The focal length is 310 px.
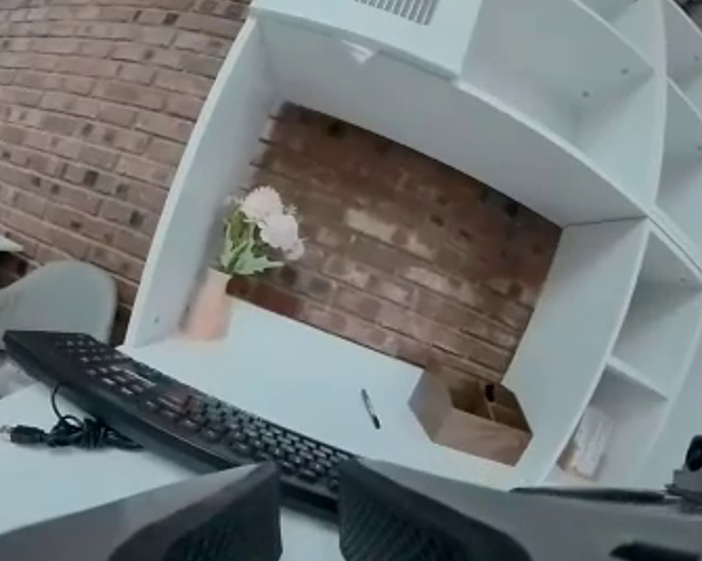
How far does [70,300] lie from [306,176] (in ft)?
2.016

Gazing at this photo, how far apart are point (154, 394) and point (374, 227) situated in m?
0.582

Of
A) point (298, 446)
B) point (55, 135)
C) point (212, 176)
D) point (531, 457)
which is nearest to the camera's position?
point (298, 446)

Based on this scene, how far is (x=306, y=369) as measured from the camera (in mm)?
639

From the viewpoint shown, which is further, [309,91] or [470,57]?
[470,57]

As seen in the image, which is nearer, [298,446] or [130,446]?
[130,446]

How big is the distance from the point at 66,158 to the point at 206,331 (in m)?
0.658

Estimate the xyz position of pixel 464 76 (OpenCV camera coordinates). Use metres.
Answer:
(0.266, -0.464, 0.661)

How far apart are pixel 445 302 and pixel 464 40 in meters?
0.537

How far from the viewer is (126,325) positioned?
2.195 ft

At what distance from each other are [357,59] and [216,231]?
376mm

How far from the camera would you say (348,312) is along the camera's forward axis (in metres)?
0.733

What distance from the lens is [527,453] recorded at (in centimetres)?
52.9

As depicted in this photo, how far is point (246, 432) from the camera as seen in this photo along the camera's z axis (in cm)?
26.4

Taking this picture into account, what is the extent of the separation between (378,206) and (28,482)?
0.733 metres

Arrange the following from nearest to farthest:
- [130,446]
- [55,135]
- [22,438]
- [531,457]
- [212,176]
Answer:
[22,438] → [130,446] → [212,176] → [531,457] → [55,135]

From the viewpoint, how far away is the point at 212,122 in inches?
15.54

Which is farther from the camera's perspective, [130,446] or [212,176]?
[212,176]

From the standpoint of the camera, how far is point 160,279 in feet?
1.342

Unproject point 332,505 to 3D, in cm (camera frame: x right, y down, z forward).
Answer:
(-1.0, 17.5, 21.2)

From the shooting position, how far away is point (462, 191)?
74.9 centimetres

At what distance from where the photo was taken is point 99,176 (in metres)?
0.643

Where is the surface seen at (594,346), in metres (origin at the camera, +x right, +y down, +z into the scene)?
(0.435, 0.107, 0.501)
